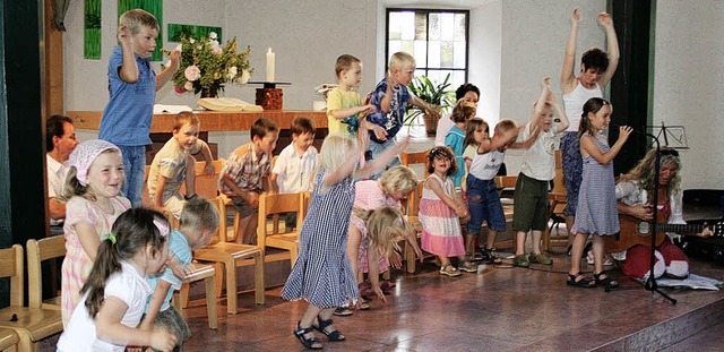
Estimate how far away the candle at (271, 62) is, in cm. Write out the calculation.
Endpoints: (271, 47), (270, 81)
Physical size: about 26.2 cm
Size in the image = sqrt((271 - 270)^2 + (81 - 47)^2) = 34 px
Focal length: about 1060 px
Distance from the camera = focal length * physical size / size in the image = 1060 * 26.2 / 34 = 816.8 cm
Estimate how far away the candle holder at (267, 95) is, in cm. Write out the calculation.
Endpoints: (247, 83), (292, 83)
Physical size: about 35.7 cm
Size in the image = 292 - 247 = 45 px
Distance from the camera = focal length * physical size / size in the image = 1060 * 35.7 / 45 = 840.9 cm
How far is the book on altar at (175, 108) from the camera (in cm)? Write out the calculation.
Endpoints: (153, 108), (192, 108)
Physical size: about 27.8 cm
Size in the image = 192 - 153 = 39 px
Distance from the camera = focal length * physical size / size in the image = 1060 * 27.8 / 39 = 755.6 cm
